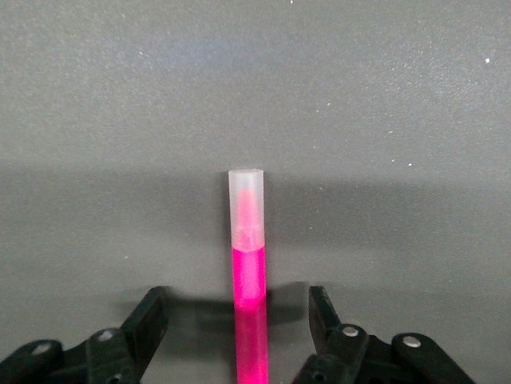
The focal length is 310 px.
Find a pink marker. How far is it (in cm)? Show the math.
Pixel: (245, 182)
Edge pixels: (233, 277), (265, 276)
Apparent span = √((265 - 233)² + (277 - 276)²) = 32 px
True span ≈ 1.5 cm
Depth = focal length × true span / apparent span = 310 × 1.5 / 32 = 14.5 cm
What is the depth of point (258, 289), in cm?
14.7
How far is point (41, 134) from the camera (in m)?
0.136
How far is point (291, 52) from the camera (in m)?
0.138
